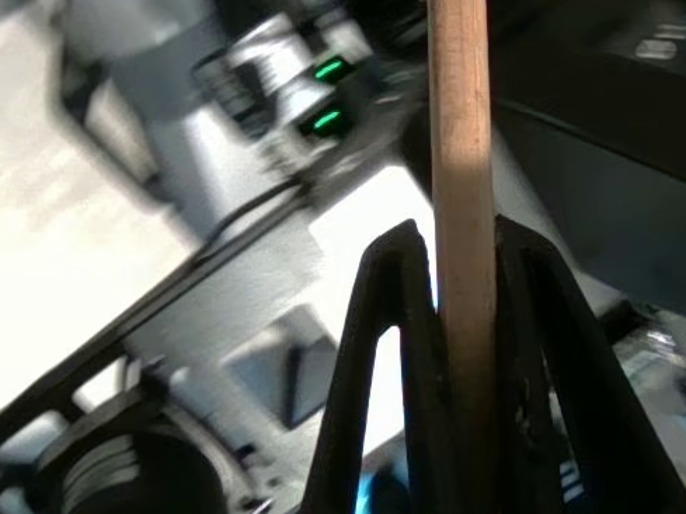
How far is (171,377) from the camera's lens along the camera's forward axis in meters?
0.466

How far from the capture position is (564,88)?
0.362m

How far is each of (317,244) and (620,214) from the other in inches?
6.16

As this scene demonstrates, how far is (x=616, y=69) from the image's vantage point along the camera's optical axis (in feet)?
1.136

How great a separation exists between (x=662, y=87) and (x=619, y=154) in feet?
0.101

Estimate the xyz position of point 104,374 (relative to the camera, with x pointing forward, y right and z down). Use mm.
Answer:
(464, -120, 60)

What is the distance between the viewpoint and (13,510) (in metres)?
0.480

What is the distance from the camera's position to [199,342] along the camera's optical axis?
0.460 metres

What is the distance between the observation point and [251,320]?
0.457 m

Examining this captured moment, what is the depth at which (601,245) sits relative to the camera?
382 mm

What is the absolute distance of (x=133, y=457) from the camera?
17.21 inches

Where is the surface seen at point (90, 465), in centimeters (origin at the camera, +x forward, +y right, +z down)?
(43.9, -12.1, 10.1)

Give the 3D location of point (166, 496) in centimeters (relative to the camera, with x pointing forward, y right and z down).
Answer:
(41.4, -8.1, 11.0)

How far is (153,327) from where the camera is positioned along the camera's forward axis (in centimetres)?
45.4
